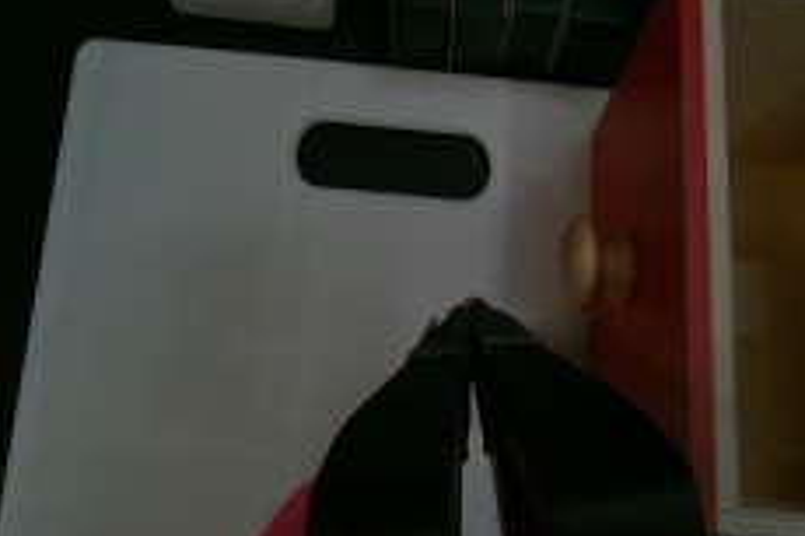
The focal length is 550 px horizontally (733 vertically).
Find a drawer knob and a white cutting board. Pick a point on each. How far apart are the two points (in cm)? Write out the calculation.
Drawer knob: pixel (596, 268), depth ≈ 17.8 cm
White cutting board: pixel (204, 313), depth ≈ 22.0 cm
Offset across the image ≈ 14.6 cm
Depth offset = 22.0 - 17.8 = 4.2 cm
Distance = √(offset across the image² + depth offset²) = √(14.6² + 4.2²) = 15.2 cm
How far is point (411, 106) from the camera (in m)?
0.24
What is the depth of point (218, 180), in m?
0.23
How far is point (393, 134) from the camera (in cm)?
23.6
